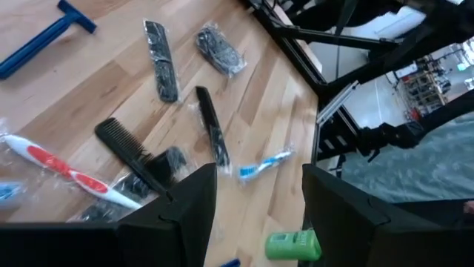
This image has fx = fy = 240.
<question>What horizontal-and-vertical displacement aligns the gripper with the green bottle? A rough figure will do.</question>
<answer>6 cm right, then 20 cm down</answer>
<question>Given the gripper's current pointing direction, how far ahead of the fingertips is the toothbrush at pixel (24, 147)? A rough figure will do.</question>
<answer>about 9 cm</answer>
<question>How far does the TCP still need to travel forward to reach the level of the bagged black comb at pixel (206, 107)? A rough figure will do.</question>
<answer>about 26 cm</answer>
<question>How far in front of the end effector tip, along its axis, is the green bottle? A rough figure will do.</question>
<answer>about 16 cm</answer>
<question>For alignment with the toothbrush at pixel (24, 147), is a rightward move of the end effector required?</question>
<answer>nope</answer>
